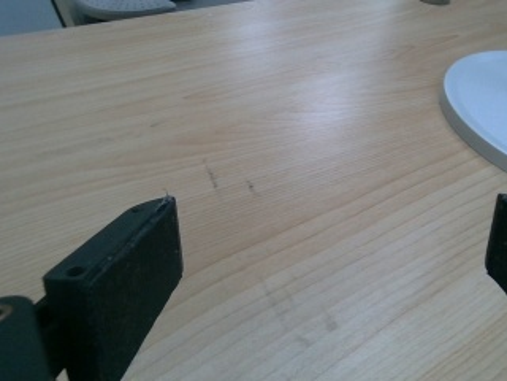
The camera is 167 millimetres above the table.
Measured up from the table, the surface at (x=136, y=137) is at 0 millimetres.
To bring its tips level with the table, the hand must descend 79 millimetres.
